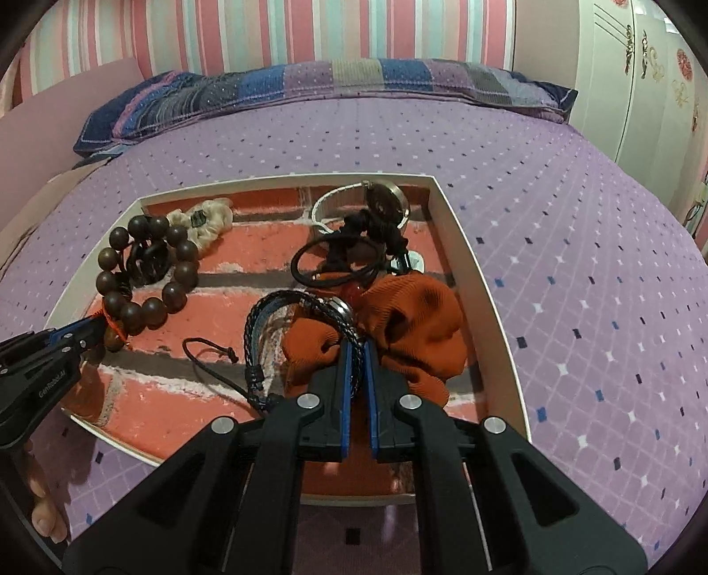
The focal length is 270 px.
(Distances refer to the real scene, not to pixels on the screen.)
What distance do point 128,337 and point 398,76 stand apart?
37.68 inches

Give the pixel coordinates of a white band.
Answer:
[385, 199]

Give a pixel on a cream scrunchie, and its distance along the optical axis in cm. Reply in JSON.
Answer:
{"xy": [208, 215], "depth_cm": 21.4}

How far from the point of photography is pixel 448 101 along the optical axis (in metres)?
0.724

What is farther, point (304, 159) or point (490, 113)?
point (490, 113)

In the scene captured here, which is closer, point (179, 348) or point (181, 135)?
point (179, 348)

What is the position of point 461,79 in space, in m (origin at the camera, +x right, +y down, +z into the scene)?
(0.380, -0.707, 0.710)

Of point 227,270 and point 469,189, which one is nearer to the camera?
point 227,270

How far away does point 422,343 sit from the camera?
10.9 cm

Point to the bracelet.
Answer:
(175, 292)

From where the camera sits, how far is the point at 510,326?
0.157 metres

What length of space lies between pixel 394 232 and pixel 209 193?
19.5 cm

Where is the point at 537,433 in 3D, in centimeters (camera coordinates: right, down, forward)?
(9.9, 8.2, 10.5)

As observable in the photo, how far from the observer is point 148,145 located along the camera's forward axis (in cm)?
63.2

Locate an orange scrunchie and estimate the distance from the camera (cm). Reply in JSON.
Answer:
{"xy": [416, 319], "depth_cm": 11.2}

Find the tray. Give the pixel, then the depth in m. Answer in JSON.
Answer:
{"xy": [469, 266], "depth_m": 0.159}

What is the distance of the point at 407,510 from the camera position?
0.286 feet

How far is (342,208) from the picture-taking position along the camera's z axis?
0.720 ft

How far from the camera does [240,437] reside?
0.063 metres

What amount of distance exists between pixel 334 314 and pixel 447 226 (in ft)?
0.414

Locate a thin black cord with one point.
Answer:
(215, 375)

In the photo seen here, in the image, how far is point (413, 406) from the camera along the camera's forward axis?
73mm

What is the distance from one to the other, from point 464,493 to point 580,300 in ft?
0.669
